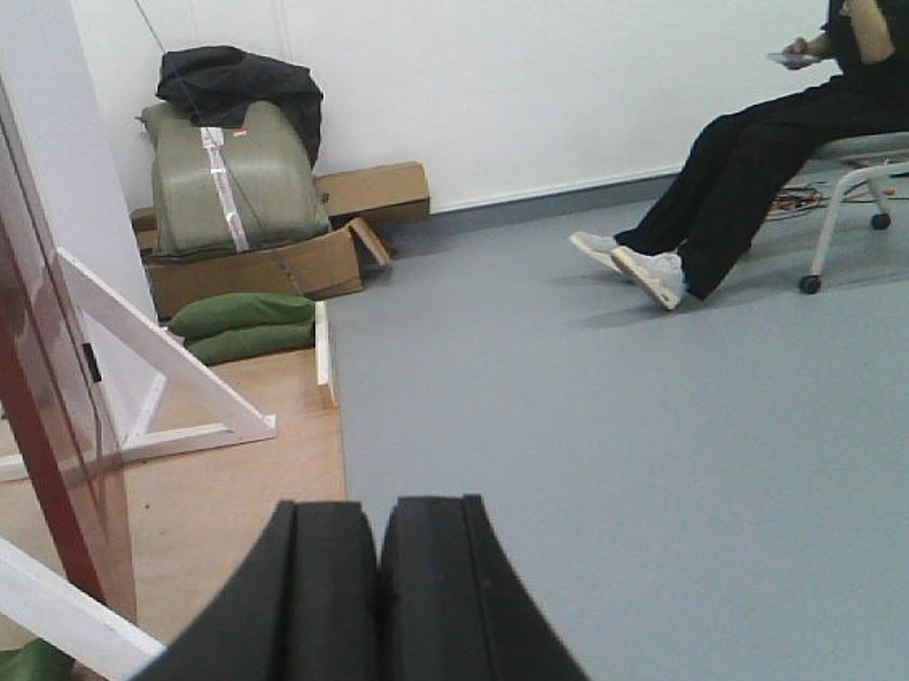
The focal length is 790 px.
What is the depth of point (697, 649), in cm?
125.6
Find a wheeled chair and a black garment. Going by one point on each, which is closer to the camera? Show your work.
Wheeled chair: pixel (853, 179), depth ≈ 239.0 cm
Black garment: pixel (235, 73), depth ≈ 292.1 cm
Compare the depths: 239.0 < 292.1
Closer to the camera: wheeled chair
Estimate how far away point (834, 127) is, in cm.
227.3
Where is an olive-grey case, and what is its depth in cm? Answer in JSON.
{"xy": [230, 179], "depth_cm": 282.2}
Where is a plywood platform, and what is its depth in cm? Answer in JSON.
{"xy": [242, 485], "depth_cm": 186.9}
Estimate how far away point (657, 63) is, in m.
3.295
